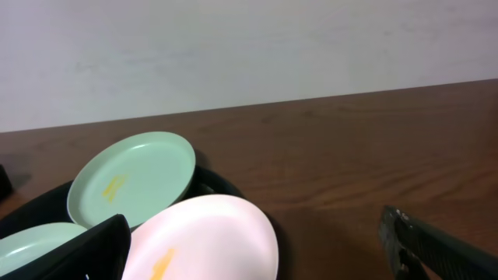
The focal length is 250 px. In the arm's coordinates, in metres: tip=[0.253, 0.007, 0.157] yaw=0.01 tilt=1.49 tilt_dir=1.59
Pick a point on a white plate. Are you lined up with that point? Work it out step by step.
White plate: at (210, 241)
Where the gripper would land, going straight down: below the image
Offset right in the image ≈ -0.060 m
Offset up in the image ≈ 0.119 m
Image right, in the arm's axes = (cos(yaw), sin(yaw)) = (cos(0.01), sin(0.01)) = (1.000, 0.010)
Image up, in the arm's axes = (-sin(yaw), cos(yaw)) = (-0.010, 1.000)
Move = offset right × image right + offset up × image up = -0.060 × (1.000, 0.010) + 0.119 × (-0.010, 1.000) = (-0.061, 0.118) m
Goal = tip + move = (0.253, 0.007) + (-0.061, 0.118) = (0.192, 0.125) m
Length of the move = √((-0.061)² + 0.118²) = 0.133 m
Lined up (within 0.02 m)? 0.133 ≥ 0.02, so no
